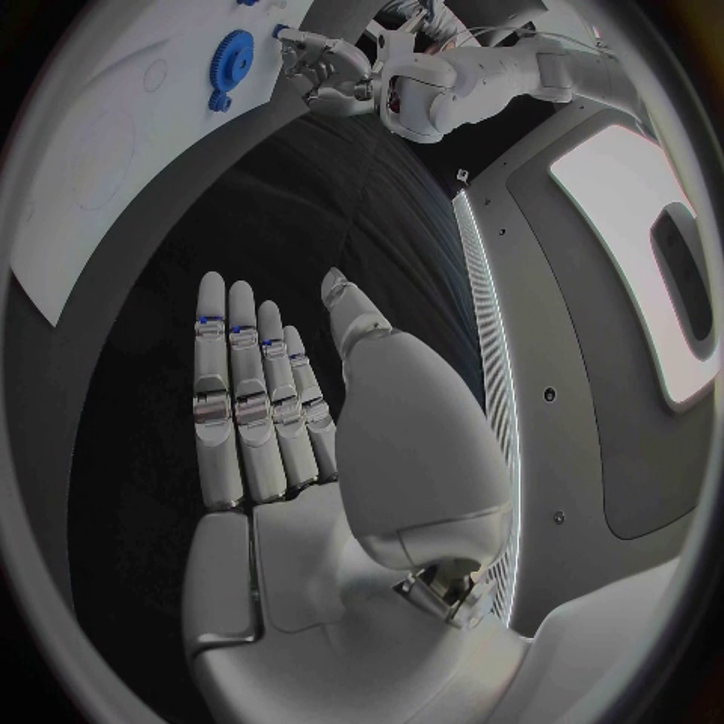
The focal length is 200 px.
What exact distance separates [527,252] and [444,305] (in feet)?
3.483

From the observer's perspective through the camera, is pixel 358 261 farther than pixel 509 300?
No

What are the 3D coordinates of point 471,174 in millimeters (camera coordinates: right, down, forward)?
(1644, -2140, 2133)

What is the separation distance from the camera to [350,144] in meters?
1.054

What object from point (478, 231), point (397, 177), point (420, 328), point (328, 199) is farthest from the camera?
point (478, 231)

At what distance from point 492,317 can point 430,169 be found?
189.6 cm

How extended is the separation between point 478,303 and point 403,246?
118.4 cm

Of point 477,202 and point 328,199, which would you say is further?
point 477,202

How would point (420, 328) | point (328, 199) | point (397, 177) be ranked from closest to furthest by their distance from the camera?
point (328, 199), point (420, 328), point (397, 177)

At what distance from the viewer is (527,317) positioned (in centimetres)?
130.4

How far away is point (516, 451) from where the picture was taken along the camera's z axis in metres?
1.152

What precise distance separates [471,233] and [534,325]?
136.6 cm

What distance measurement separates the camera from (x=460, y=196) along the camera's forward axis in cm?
238.8

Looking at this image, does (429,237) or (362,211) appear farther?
(429,237)

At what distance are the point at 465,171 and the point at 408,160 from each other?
1.122 meters

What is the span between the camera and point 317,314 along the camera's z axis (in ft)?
2.120

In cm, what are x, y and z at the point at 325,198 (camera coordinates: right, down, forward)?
(-14.2, -59.3, 79.9)

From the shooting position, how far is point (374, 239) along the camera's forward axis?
3.211ft

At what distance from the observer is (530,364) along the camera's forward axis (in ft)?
4.004

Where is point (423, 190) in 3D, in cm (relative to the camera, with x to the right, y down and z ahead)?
(68.4, -139.9, 172.4)

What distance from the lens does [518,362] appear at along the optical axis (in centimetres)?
132.1

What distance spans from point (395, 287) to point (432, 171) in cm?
234.3

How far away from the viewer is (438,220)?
69.48 inches
